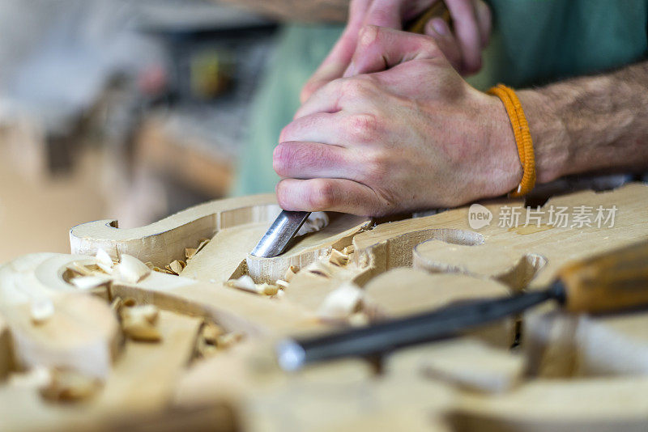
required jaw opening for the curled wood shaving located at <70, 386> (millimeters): 13
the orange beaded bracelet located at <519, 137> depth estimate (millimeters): 490
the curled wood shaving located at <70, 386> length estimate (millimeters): 25
